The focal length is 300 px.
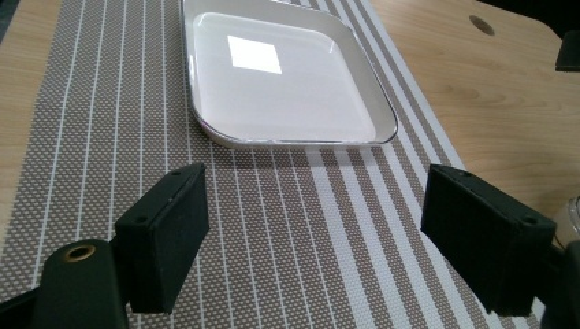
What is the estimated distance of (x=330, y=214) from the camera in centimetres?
18.4

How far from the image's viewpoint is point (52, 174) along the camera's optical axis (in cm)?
14.2

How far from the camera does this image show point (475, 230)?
7.6 centimetres

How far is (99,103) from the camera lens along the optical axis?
16.9cm

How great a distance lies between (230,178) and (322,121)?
0.290ft

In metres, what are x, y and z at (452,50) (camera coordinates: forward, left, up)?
(0.377, -0.207, 0.146)

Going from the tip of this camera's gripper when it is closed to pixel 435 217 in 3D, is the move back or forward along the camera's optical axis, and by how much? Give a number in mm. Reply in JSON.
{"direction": "back", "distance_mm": 21}

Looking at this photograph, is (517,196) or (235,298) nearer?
(235,298)

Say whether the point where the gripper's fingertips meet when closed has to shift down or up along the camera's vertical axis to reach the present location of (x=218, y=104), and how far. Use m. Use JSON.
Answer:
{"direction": "up", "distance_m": 0.047}

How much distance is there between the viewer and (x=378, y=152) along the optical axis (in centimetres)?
22.9

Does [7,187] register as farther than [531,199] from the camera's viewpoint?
No

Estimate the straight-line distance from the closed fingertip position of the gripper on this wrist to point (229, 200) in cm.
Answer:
7.0

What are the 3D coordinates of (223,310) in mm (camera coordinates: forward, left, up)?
(137, 31, -67)

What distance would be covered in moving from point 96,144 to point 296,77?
0.150 meters

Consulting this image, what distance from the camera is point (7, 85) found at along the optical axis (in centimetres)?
15.7

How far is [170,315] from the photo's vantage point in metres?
0.129

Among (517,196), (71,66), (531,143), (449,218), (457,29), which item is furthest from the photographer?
(457,29)

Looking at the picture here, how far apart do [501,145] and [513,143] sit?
0.024 metres

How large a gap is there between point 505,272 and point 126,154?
0.169 meters

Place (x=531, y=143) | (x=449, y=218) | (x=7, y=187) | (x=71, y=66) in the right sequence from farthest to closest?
(x=531, y=143), (x=71, y=66), (x=7, y=187), (x=449, y=218)

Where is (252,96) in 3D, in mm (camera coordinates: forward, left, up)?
(214, 27, 49)

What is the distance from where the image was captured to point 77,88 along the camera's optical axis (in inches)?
6.65

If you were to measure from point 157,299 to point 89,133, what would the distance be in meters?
0.128

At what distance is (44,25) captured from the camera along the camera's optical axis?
18.4 centimetres

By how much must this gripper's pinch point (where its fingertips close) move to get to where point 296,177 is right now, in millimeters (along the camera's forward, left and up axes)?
(76, 6, -1)

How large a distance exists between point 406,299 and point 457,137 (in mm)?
173

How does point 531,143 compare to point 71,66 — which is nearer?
point 71,66
